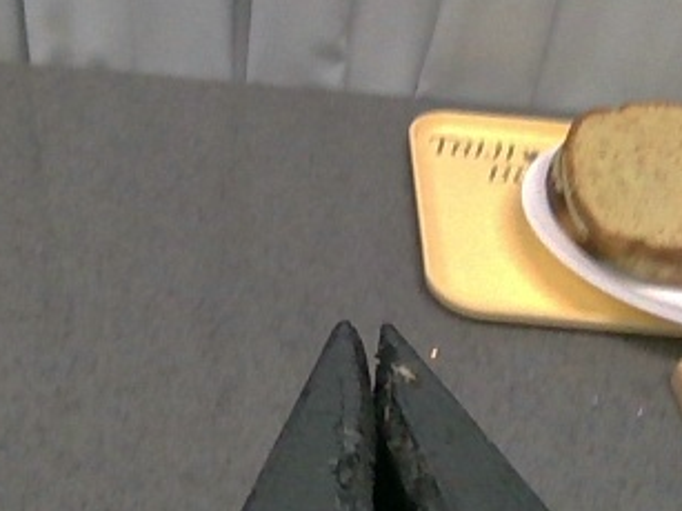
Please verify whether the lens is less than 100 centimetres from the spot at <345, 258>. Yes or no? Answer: yes
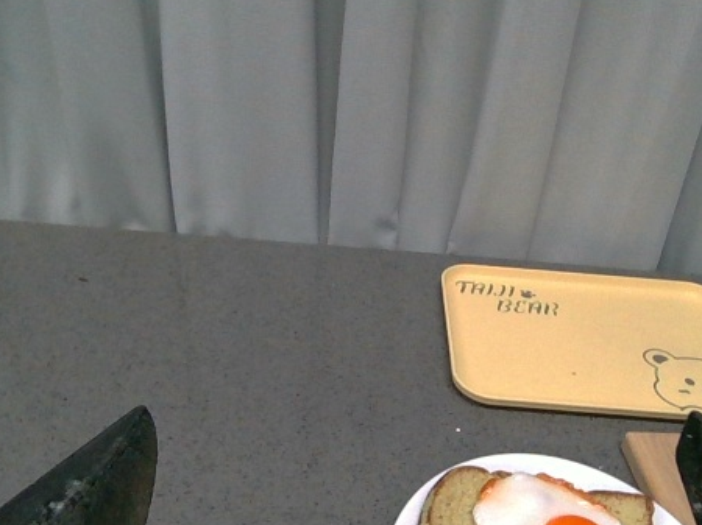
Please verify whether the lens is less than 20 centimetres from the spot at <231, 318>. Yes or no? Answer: no
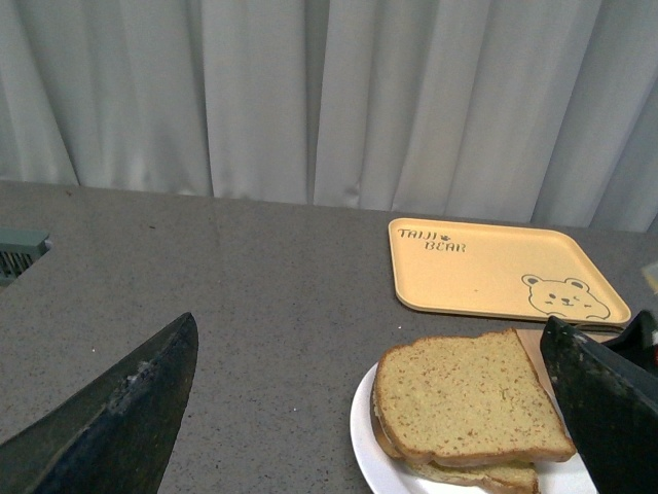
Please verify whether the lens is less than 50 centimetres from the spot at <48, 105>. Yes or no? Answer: no
